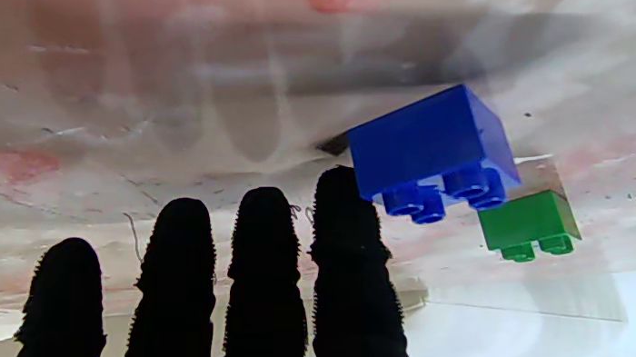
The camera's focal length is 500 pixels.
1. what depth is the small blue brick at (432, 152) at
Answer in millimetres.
~114 mm
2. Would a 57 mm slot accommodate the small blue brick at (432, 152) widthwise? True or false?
true
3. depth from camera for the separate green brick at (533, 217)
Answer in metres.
~0.217 m
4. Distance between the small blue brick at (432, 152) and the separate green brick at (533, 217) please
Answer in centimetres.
~13.4 cm
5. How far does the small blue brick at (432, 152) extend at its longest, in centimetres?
~3.9 cm
